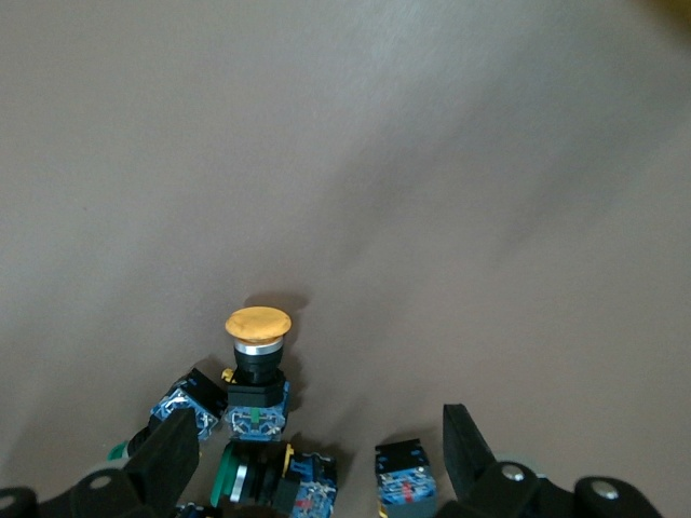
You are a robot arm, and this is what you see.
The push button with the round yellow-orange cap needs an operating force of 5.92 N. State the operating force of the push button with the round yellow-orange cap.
Its operating force is 5.92 N.
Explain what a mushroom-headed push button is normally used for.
It is normally pressed by hand to operate a control on a machine or electrical panel, such as starting or stopping it.
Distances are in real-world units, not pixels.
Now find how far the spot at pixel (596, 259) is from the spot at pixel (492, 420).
~12.6 cm
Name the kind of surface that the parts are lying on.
A plain, smooth greyish surface
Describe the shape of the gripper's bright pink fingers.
The gripper's fingers are black rather than pink, and they look angular and tapered.
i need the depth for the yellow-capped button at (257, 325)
~24.2 cm
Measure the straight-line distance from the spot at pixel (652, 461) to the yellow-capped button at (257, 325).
~29.0 cm
